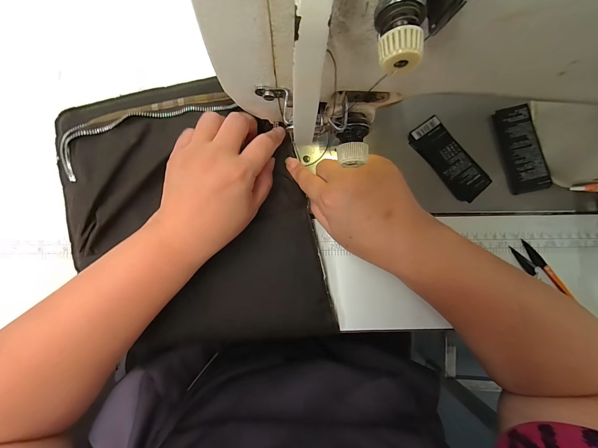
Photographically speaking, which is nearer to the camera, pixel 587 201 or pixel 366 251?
pixel 366 251

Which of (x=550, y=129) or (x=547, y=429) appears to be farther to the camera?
(x=550, y=129)

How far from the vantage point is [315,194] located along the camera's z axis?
24.9 centimetres

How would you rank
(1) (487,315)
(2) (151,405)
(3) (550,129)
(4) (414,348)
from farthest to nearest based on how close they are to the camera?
1. (4) (414,348)
2. (2) (151,405)
3. (3) (550,129)
4. (1) (487,315)

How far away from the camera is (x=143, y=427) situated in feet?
1.279

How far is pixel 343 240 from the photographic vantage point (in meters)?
0.248

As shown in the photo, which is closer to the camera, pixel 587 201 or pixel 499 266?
pixel 499 266

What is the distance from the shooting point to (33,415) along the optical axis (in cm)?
19.3

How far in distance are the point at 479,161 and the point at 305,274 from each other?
9.52 inches

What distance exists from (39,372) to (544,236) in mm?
464

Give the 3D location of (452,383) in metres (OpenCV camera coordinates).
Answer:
(0.453, 0.471, 0.826)

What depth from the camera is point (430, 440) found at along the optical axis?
234mm

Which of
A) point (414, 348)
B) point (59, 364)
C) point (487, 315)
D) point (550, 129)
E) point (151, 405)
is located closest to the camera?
point (59, 364)

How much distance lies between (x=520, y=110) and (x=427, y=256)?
21.2cm

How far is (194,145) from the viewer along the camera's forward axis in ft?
0.796

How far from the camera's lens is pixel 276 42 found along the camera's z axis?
0.118 metres

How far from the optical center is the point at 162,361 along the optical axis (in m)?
0.410

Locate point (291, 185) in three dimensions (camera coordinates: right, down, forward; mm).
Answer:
(-8, -40, 290)

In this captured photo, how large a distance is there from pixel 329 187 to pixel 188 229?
0.125m

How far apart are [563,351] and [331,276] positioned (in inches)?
7.58

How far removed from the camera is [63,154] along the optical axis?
28.9 cm

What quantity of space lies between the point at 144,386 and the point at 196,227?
0.314m

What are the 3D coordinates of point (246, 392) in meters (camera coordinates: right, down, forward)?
(-0.059, 0.190, 0.315)
